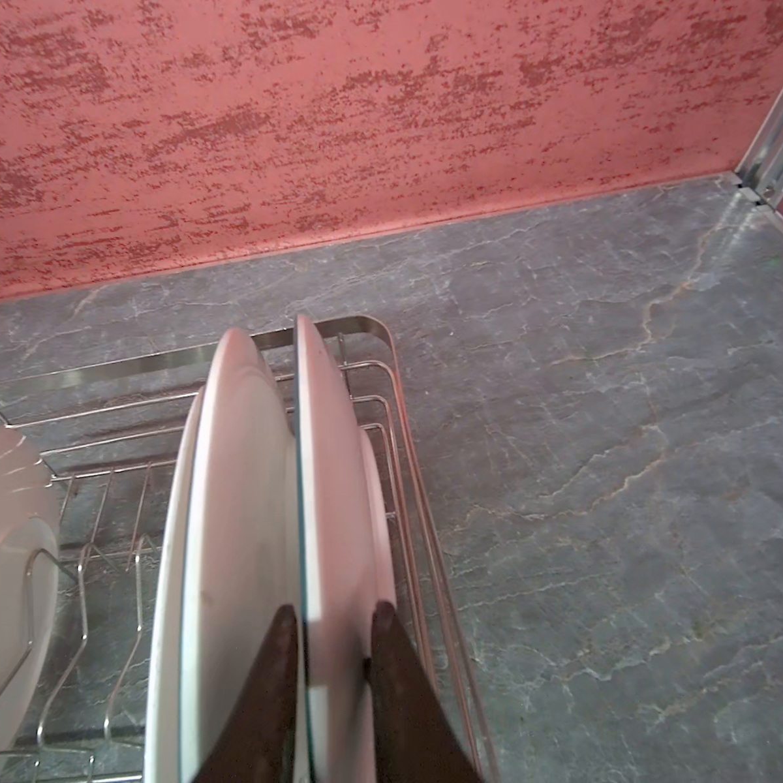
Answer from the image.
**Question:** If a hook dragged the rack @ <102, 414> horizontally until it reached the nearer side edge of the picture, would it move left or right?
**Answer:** left

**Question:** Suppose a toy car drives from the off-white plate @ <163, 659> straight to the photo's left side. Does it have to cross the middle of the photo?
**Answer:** no

